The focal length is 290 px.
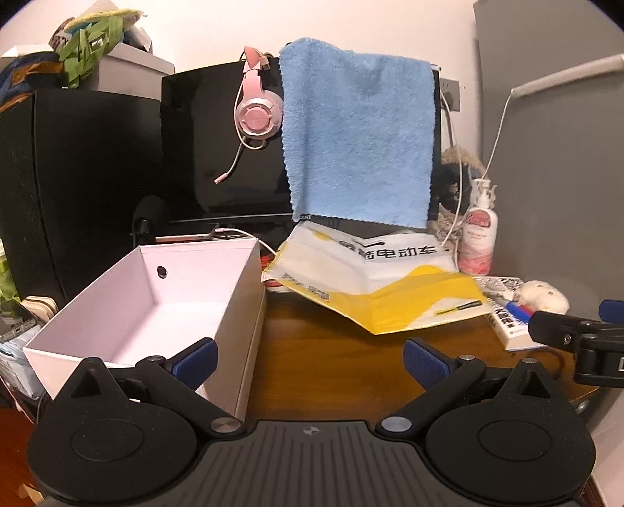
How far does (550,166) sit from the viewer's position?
352 mm

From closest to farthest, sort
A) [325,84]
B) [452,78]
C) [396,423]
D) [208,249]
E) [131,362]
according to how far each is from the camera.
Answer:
[396,423] → [131,362] → [208,249] → [325,84] → [452,78]

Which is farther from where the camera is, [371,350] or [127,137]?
[127,137]

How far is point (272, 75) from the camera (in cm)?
44.7

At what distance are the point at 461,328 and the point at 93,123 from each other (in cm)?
69.0

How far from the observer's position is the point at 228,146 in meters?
0.535

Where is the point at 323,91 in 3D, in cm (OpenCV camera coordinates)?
(2.0, -34.7, 47.9)

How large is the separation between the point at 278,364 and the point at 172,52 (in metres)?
0.820

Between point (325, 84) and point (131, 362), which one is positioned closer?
point (131, 362)

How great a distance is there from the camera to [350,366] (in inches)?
13.15

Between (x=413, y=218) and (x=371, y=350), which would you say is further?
(x=413, y=218)

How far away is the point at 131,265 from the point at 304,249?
0.279 meters

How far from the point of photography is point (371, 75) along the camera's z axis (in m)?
0.471

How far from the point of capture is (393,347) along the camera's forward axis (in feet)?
1.190

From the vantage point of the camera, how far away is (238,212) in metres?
0.595

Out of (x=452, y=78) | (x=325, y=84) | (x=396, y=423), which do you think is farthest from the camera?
(x=452, y=78)

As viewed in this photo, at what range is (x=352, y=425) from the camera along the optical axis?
6.0 centimetres

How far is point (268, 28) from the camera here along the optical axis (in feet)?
1.761

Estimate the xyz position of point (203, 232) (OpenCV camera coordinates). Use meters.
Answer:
(-0.217, -0.081, 0.546)

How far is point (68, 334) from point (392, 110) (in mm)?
650

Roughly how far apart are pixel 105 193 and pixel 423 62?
678mm

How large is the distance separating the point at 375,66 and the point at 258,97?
9.62 inches

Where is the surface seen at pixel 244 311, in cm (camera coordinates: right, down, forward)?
(-7.5, 4.3, 31.2)
